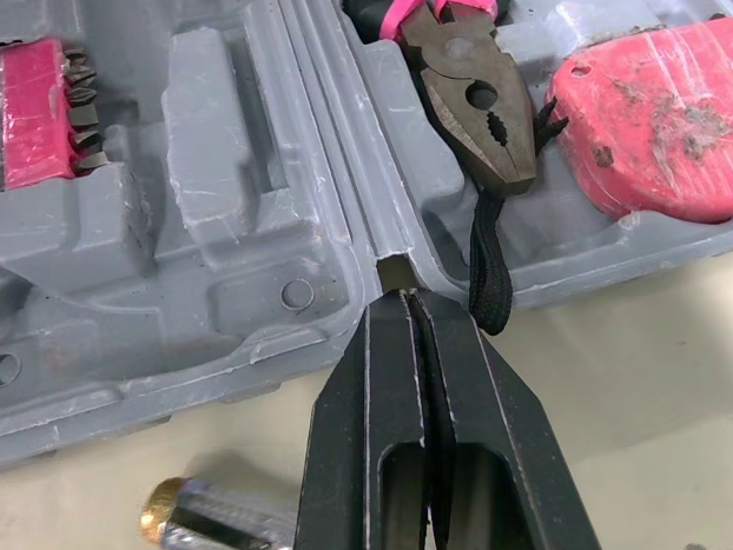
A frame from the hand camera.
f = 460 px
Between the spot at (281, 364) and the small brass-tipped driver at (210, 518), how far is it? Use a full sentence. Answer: Between the small brass-tipped driver at (210, 518) and the spot at (281, 364), the distance is 4.3cm.
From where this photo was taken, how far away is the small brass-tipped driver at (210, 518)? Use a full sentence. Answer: The range from the camera to the small brass-tipped driver at (210, 518) is 10.5cm.
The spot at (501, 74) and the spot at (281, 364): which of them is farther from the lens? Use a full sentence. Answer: Of the spot at (501, 74) and the spot at (281, 364), the one sitting further away is the spot at (501, 74).
